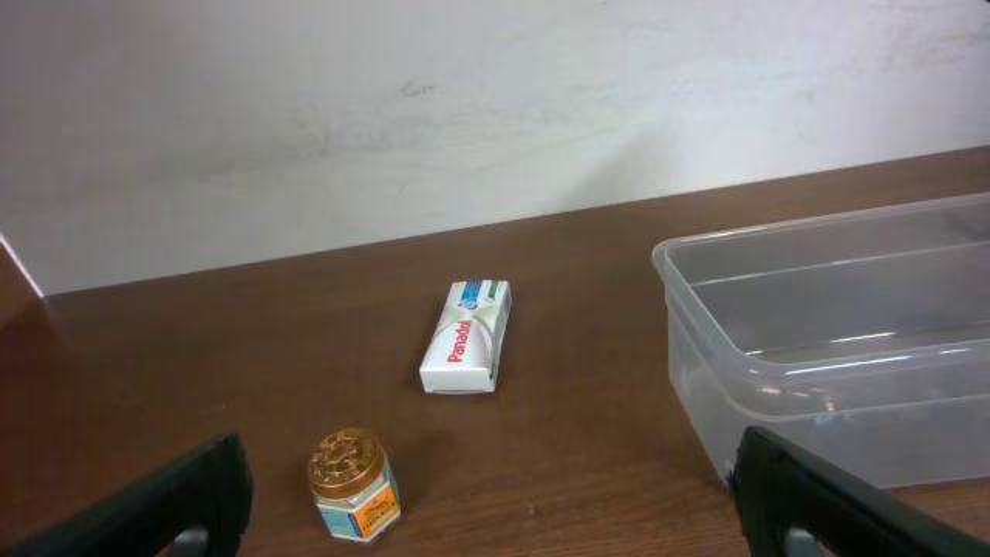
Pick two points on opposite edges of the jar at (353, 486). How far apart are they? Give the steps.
Actual span ≈ 3.8 cm
Endpoints: (316, 500), (391, 473)
Apparent span = √((391 - 316)² + (500 - 473)²) = 80 px
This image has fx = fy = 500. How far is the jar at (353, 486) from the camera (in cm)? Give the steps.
Depth = focal length · actual span / apparent span = 500 · 3.8 / 80 = 23.8 cm
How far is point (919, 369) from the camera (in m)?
0.207
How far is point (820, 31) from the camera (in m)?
0.548
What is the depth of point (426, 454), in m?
0.320
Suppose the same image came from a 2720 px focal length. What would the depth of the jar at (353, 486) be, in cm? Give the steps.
Depth = focal length · actual span / apparent span = 2720 · 3.8 / 80 = 129.2 cm
